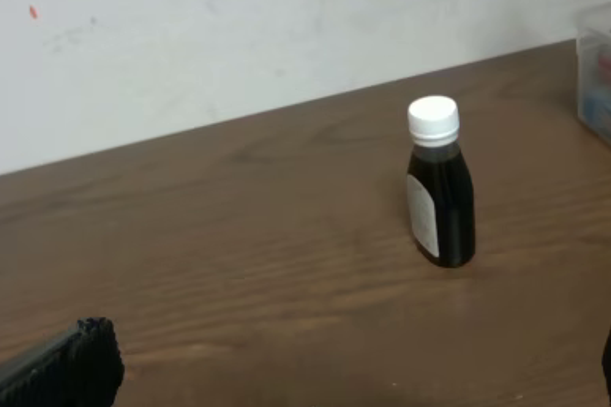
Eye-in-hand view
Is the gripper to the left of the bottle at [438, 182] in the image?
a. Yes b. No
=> a
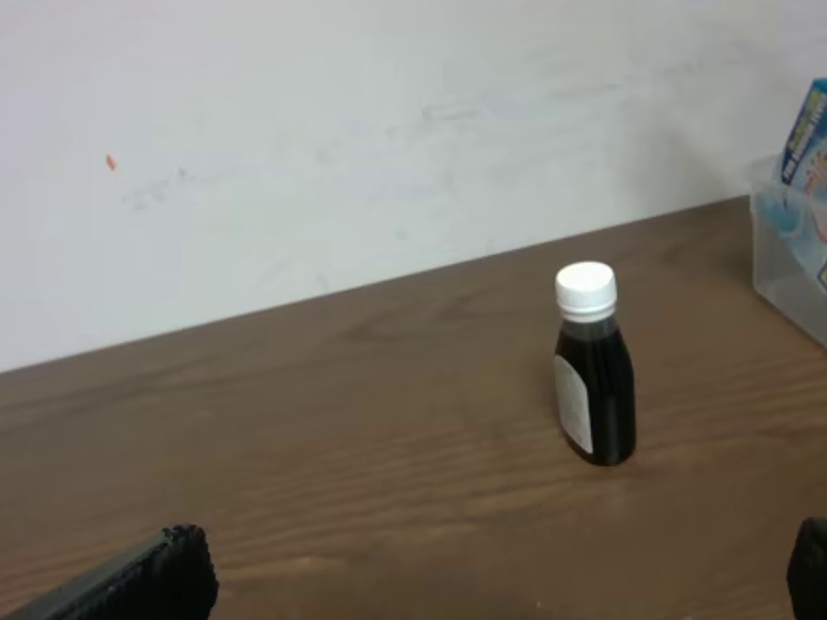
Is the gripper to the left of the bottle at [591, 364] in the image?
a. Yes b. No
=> a
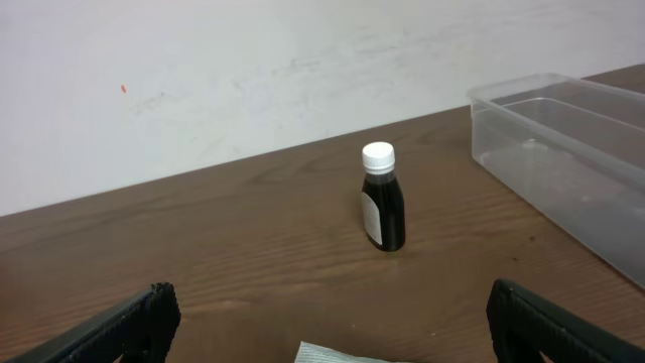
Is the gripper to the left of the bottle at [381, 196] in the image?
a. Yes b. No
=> a
